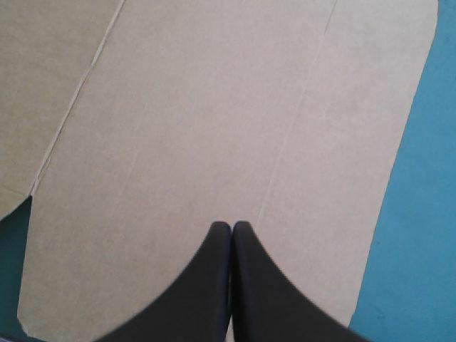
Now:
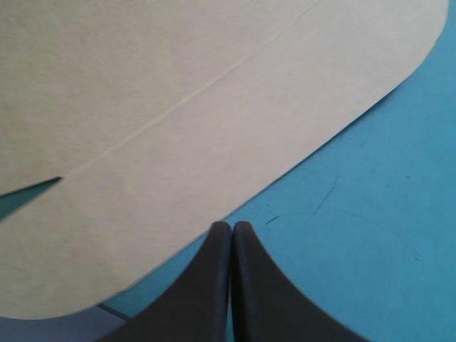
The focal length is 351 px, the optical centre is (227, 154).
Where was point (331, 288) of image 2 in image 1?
out of view
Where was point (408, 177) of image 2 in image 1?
[378, 248]
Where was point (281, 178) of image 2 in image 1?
hidden
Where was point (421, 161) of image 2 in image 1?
[391, 230]
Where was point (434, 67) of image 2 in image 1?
[415, 127]
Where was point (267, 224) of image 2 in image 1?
hidden
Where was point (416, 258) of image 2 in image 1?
[377, 323]
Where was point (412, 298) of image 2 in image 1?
out of view
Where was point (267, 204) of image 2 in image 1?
hidden
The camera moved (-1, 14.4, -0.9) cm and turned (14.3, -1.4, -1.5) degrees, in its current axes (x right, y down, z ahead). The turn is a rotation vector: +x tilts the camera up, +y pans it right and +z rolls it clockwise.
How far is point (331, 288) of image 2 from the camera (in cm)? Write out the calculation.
Match in image 1: out of view, so can't triangulate
Depth by eye ≈ 25.5 cm
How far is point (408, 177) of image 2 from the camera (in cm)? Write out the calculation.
Match in image 1: (378, 248)
Lens distortion: small
Without the rotation = (378, 248) rotated by (-14.3, 1.4, 1.5) degrees = (402, 358)
Parallax in y = 358 − 177 = 181 px
Pixels from centre = 358 − 154 = 204 px
Depth = (focal length × move down − pixels from centre × move ahead) / parallax = (351 × 14.4 − 204 × (-0.9)) / 181 = (5054.4 − (-183.6)) / 181 = 5238 / 181 = 28.9 cm
